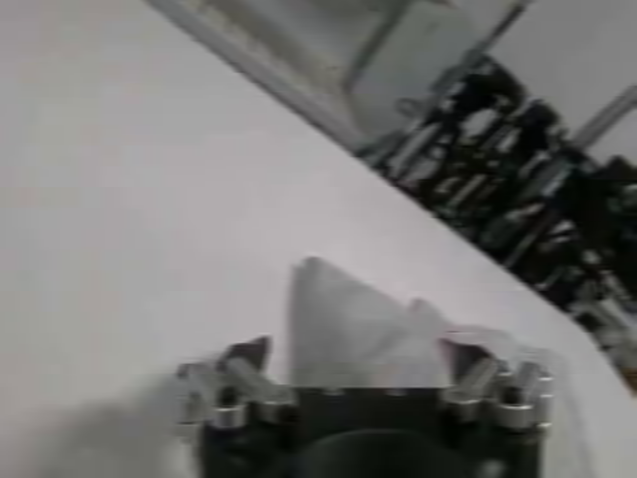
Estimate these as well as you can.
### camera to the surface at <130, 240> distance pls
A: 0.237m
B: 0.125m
A

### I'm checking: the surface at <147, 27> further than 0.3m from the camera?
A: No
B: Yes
B

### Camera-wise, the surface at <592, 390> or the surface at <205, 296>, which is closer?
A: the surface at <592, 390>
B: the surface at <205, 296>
B

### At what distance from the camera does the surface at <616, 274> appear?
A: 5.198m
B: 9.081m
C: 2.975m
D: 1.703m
D

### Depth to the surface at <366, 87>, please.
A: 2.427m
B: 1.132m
B

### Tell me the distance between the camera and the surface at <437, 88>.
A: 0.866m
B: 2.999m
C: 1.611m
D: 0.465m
A

